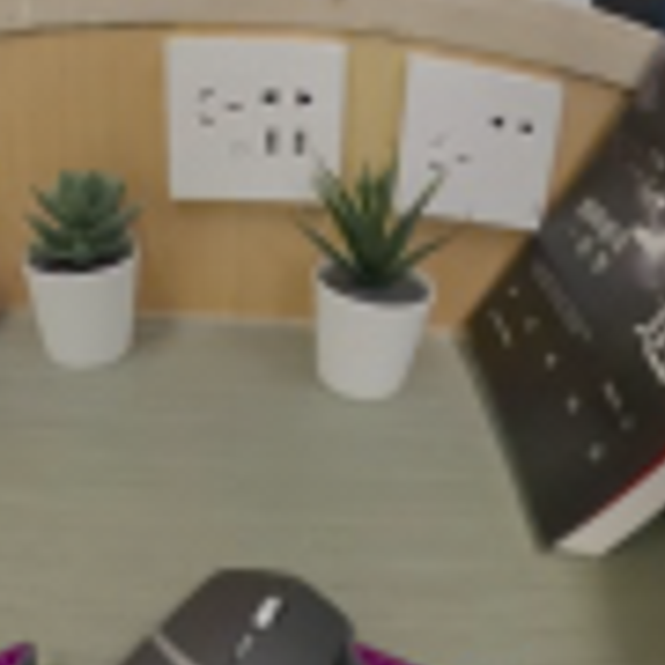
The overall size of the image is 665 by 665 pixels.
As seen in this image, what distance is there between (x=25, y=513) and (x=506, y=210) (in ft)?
0.947

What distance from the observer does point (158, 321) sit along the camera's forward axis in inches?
14.65

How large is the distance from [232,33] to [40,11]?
3.92 inches

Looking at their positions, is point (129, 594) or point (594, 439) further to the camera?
point (594, 439)

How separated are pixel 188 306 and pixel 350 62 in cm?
16.9

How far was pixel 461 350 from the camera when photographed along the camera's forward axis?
37.8 cm

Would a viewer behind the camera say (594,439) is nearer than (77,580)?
No

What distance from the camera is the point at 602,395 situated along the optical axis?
26.5 centimetres

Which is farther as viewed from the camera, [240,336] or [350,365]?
[240,336]

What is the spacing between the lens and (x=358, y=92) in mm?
319

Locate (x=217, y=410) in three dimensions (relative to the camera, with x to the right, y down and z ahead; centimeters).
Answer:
(-5.4, 3.7, 30.6)

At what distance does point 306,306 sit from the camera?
0.381 m

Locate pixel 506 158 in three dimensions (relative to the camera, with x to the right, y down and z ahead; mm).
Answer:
(98, -95, 338)

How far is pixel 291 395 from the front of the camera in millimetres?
325

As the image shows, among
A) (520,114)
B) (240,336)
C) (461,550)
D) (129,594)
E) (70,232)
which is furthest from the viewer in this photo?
(240,336)

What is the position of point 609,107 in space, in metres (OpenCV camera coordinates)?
(0.166, -0.130, 0.331)

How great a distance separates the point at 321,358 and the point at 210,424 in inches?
2.71

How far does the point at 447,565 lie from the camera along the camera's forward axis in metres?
0.242

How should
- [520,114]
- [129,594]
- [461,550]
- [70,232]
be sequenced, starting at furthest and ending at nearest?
[520,114]
[70,232]
[461,550]
[129,594]

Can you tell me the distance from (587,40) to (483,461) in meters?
0.234

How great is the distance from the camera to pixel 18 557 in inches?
8.35

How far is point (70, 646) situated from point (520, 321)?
10.54 inches

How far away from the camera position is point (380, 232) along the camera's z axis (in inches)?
12.09
